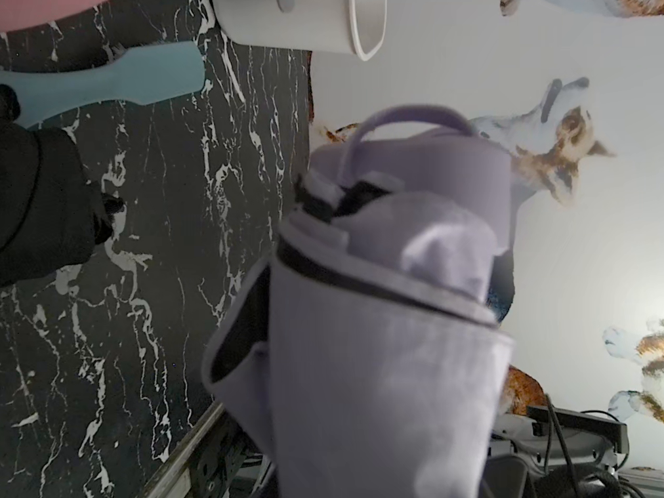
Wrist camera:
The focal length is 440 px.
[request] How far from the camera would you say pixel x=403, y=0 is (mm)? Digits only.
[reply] 623
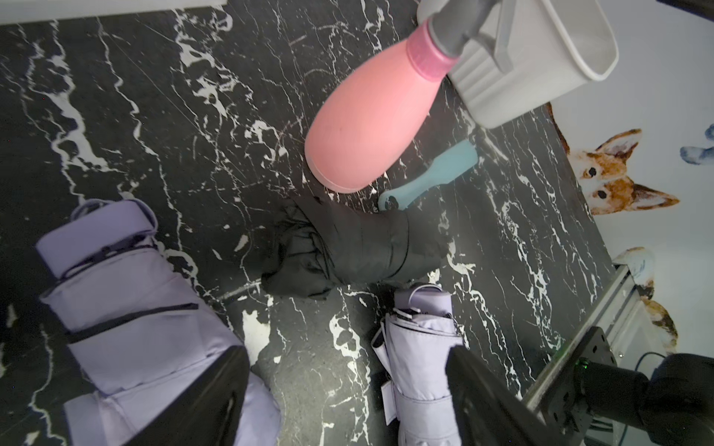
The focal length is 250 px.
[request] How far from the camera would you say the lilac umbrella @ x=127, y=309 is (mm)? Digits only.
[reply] 139
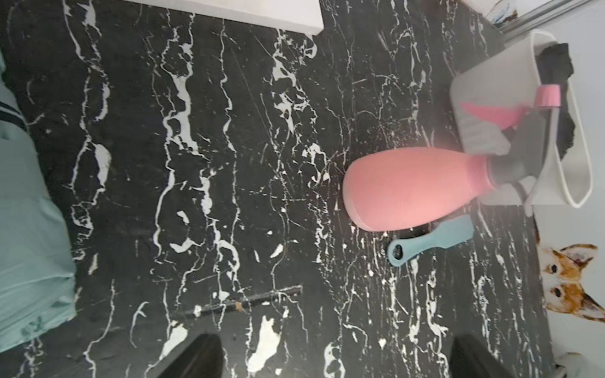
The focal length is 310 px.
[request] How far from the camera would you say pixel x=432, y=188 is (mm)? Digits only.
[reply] 260
